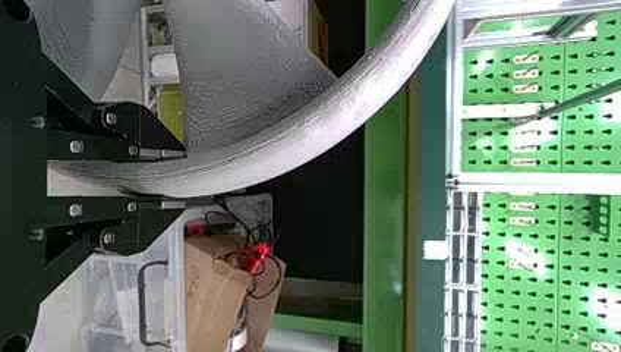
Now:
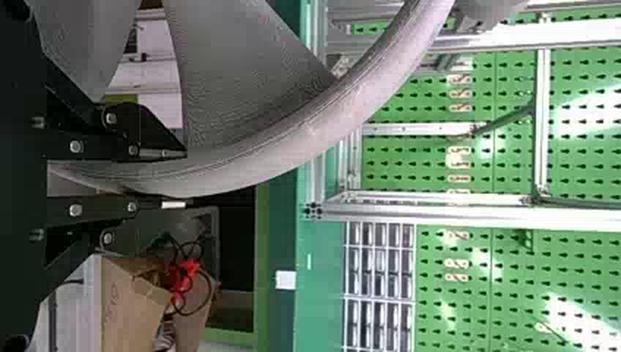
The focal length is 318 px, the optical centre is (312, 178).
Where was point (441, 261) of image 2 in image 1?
[504, 248]
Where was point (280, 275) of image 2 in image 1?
[428, 245]
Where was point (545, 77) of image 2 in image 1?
out of view
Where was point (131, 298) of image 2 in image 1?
[212, 279]
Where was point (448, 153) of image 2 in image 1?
[512, 136]
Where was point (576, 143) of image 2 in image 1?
out of view
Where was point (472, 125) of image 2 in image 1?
[539, 106]
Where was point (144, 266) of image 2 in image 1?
[220, 249]
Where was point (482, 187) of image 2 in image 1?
[550, 170]
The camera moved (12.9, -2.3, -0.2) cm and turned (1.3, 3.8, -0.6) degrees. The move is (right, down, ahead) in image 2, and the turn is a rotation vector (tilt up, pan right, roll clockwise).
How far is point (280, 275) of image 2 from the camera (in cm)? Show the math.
In image 1: (428, 245)
Lens distortion: small
Without the rotation = (428, 245) rotated by (-1.3, -3.8, 0.6) degrees = (404, 252)
Disparity in x = 404 - 280 = 124 px
Pixels from centre = 404 - 312 = 92 px
Depth = (focal length · move right - pixels from centre · move ahead) / disparity = (318 · 12.9 - 92 · (-0.2)) / 124 = (4102.2 - (-18.4)) / 124 = 4120.6 / 124 = 33.2 cm
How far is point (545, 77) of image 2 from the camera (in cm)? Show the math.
In image 1: out of view, so can't triangulate
Depth by eye ≈ 66.2 cm
